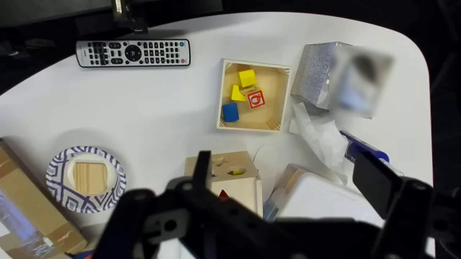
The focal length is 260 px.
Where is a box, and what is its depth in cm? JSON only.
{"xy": [273, 93], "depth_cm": 56.4}
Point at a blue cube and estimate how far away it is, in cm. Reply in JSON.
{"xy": [230, 112], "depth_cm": 54.0}
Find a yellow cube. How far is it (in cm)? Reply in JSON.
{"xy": [246, 78], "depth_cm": 50.4}
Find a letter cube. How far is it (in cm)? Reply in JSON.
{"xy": [256, 99], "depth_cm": 50.0}
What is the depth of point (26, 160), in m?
0.539
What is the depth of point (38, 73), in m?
0.496
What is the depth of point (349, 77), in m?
0.429
